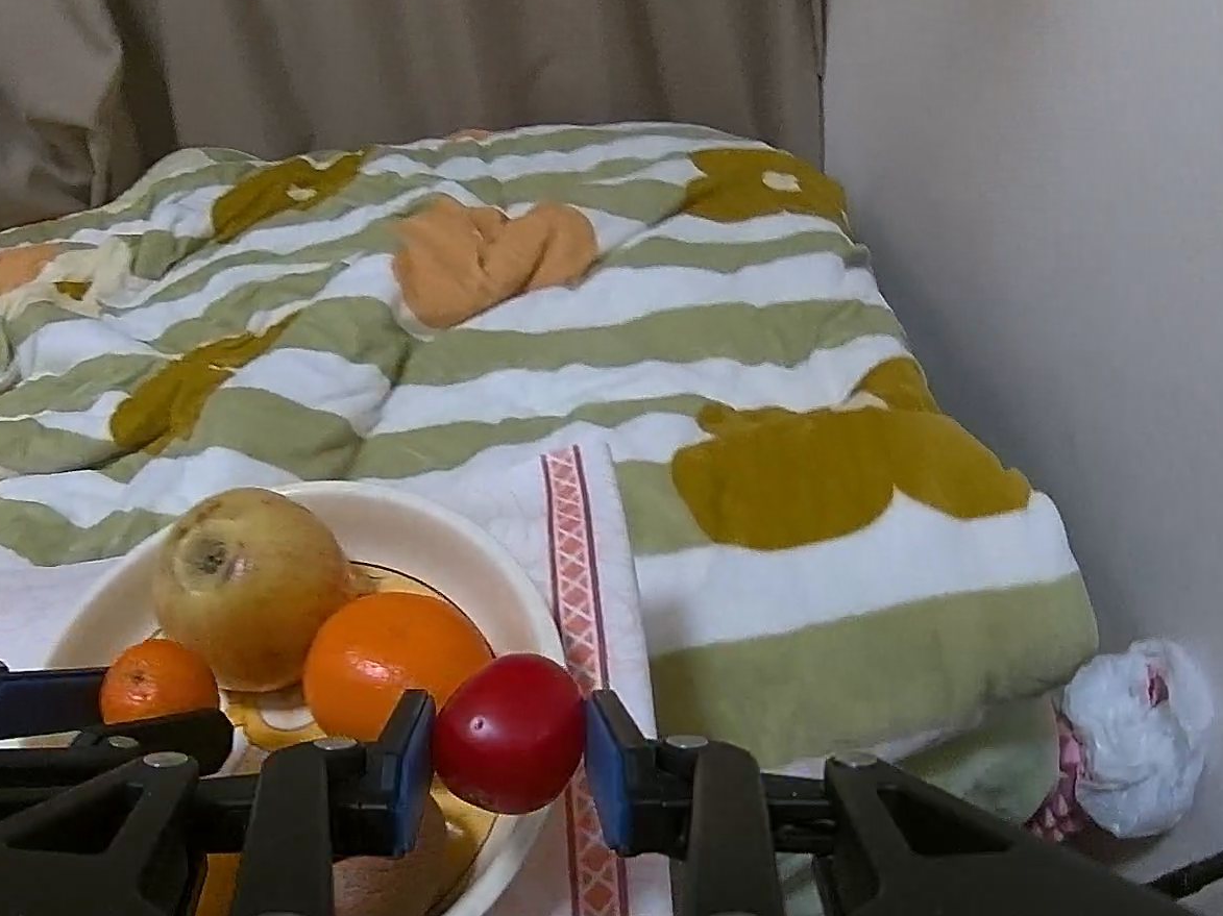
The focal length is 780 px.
Q: How wide do my fingers need to spread to hold the red tomato @ (507, 746)? In inches, please.
A: 1.0
Q: Checking: how far is the red tomato @ (507, 746) from my camera right now? In inches, please.
A: 5.1
